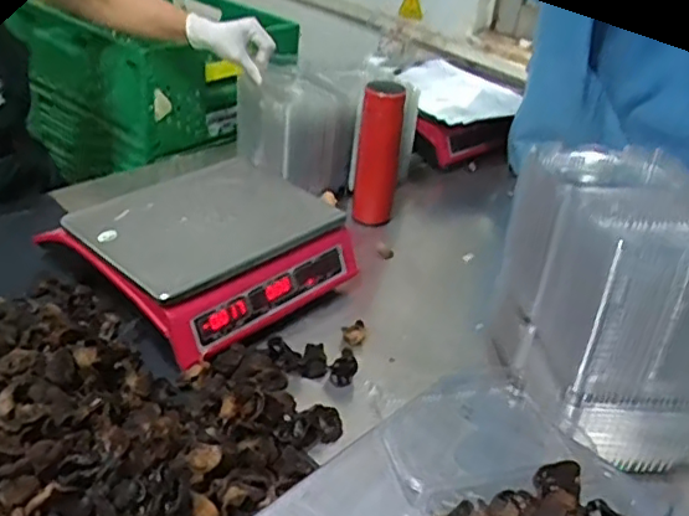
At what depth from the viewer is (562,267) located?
770 mm

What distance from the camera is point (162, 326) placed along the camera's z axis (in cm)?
79.3

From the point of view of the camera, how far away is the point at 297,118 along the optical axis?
1124mm

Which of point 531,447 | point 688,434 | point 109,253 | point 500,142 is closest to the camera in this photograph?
point 531,447

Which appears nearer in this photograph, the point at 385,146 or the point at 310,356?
the point at 310,356

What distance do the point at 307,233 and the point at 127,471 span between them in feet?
1.455

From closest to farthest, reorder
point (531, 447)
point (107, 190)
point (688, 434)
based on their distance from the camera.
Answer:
point (531, 447) < point (688, 434) < point (107, 190)

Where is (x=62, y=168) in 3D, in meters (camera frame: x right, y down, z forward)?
(-0.663, -0.212, 1.651)

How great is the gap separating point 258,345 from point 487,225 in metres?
0.750

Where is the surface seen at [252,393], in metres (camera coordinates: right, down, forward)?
(-0.097, 0.144, 0.743)

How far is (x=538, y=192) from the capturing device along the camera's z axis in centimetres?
89.0

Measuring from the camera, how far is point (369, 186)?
3.963 ft

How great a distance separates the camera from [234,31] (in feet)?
3.704

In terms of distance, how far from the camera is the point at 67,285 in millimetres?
926

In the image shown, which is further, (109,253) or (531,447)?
(109,253)

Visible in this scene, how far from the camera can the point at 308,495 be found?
21.95 inches

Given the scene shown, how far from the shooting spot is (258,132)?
1211 millimetres

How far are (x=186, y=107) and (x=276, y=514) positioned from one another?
1.029 metres

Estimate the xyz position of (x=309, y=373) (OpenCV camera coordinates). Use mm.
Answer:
(-41, 138, 835)

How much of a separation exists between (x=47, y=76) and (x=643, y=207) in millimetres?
1314

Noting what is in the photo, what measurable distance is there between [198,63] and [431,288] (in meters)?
0.690

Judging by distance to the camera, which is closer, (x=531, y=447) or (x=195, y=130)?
(x=531, y=447)

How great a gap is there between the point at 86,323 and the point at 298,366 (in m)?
0.264
